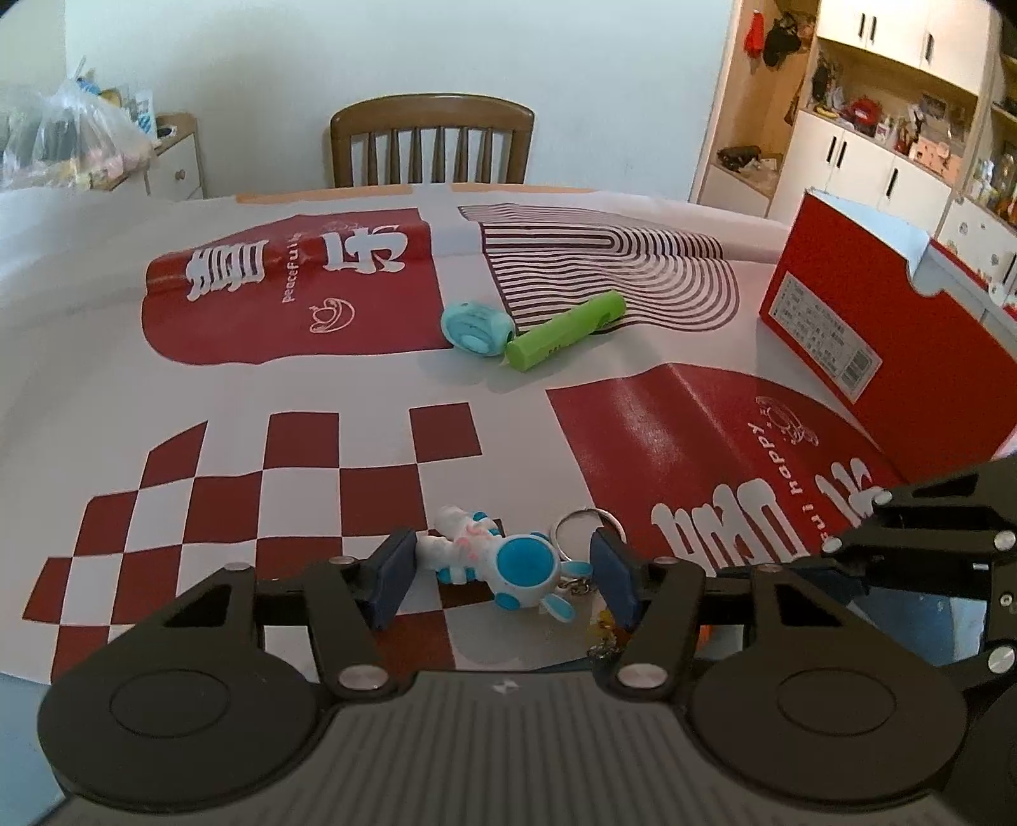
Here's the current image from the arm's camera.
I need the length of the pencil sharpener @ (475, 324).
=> Approx. 38 mm.
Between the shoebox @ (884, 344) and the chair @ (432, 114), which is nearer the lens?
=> The shoebox.
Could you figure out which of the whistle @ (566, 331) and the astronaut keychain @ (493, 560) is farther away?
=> The whistle.
